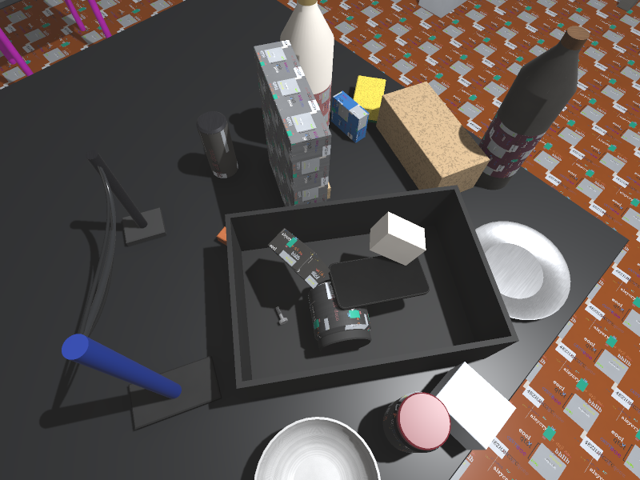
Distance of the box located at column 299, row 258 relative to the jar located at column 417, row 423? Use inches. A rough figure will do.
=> 10 inches
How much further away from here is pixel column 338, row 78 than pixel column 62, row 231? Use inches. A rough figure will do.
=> 8 inches
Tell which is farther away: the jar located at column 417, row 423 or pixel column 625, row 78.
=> Pixel column 625, row 78
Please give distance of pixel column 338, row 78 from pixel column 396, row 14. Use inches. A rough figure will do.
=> 64 inches
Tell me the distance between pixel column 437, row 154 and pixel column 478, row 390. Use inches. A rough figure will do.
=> 16 inches
